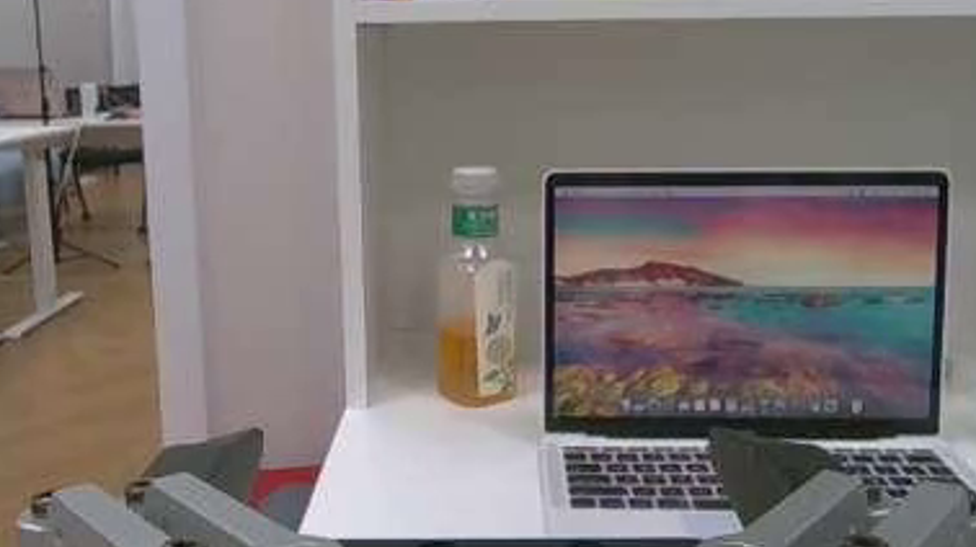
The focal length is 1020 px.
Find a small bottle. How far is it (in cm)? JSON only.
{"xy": [476, 279], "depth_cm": 85.3}
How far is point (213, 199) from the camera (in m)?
1.112
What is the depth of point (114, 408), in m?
2.993
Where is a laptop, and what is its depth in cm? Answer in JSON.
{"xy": [770, 305], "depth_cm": 76.4}
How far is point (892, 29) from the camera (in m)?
1.033
